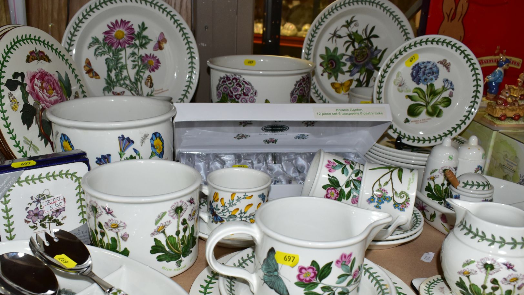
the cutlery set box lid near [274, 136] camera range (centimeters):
97.4
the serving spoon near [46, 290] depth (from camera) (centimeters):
67.5
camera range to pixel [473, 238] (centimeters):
67.8
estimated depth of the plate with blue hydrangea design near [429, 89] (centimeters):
105.9
